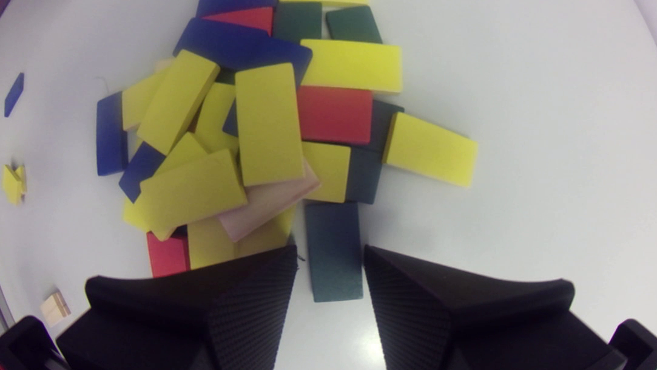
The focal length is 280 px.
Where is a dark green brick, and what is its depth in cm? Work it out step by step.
Pixel: (332, 236)
Endpoints: (307, 252), (362, 248)
Size in pixels = √((362 − 307)² + (252 − 248)²) = 55 px
Real size ≈ 2.3 cm
Depth = focal length × real size / size in pixels = 280 × 2.3 / 55 = 11.7 cm
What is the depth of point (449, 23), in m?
0.115
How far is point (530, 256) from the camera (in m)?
0.118
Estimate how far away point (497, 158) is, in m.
0.117
